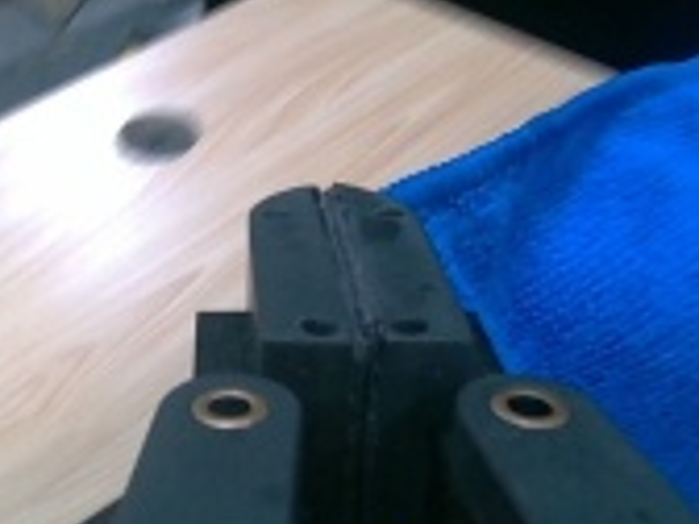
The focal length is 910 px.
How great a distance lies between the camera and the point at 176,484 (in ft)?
0.206

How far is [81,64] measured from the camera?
1.611 meters

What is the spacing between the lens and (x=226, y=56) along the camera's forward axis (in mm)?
609

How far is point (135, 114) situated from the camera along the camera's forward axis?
0.551 m

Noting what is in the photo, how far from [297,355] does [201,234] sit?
1.322ft

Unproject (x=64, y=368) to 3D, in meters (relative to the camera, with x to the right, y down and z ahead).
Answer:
(-0.131, 0.049, 0.405)

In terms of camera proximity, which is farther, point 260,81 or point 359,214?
point 260,81

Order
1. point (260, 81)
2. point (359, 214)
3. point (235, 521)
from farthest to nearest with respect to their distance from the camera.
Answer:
point (260, 81), point (359, 214), point (235, 521)

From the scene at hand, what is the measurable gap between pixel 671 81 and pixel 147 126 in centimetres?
39.6

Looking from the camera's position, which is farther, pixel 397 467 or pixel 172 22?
pixel 172 22

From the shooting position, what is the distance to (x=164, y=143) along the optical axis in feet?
1.747

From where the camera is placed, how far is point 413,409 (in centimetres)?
8.2

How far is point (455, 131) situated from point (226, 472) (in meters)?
0.512

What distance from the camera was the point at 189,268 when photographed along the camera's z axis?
459 mm

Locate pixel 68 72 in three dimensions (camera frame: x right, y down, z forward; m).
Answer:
(-0.516, -0.348, 1.593)

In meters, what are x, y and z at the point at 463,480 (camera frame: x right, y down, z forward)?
(0.008, 0.017, 0.072)

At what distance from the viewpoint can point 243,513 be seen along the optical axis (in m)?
0.061

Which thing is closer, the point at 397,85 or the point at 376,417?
the point at 376,417

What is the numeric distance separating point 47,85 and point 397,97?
1149 mm

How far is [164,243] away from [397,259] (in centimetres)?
38.8

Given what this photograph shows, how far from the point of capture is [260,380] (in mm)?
76

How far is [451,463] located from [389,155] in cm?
47.1

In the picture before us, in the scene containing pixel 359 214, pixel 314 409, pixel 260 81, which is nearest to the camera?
pixel 314 409
